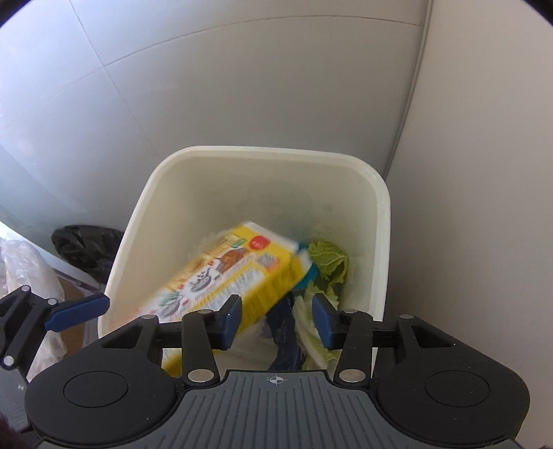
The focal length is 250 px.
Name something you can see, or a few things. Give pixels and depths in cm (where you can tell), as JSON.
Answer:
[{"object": "black plastic bag", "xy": [86, 249], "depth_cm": 53.1}, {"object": "clear plastic bag", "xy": [31, 269]}, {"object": "bin", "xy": [145, 207], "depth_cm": 20.6}]

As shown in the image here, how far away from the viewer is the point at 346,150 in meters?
0.32

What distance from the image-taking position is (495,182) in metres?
0.14

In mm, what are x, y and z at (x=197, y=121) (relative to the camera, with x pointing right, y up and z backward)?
(-94, 139, -277)

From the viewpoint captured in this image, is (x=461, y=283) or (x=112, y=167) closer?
(x=461, y=283)

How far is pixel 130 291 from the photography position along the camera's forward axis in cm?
18.7

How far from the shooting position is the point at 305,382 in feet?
0.18

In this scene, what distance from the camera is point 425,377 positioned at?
0.05m

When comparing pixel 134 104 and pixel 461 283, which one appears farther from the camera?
pixel 134 104

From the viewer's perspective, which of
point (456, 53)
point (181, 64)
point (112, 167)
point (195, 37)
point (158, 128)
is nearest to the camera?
point (456, 53)

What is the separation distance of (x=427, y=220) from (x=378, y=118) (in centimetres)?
13.4

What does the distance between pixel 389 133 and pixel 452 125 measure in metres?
0.11

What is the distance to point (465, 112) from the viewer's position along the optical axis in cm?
15.9

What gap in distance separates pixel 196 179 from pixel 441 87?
0.859 ft

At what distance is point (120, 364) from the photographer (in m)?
0.05

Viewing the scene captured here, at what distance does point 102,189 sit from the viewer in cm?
38.4

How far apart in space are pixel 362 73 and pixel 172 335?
27.5cm

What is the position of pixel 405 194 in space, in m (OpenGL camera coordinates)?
(0.179, 0.060, -0.323)
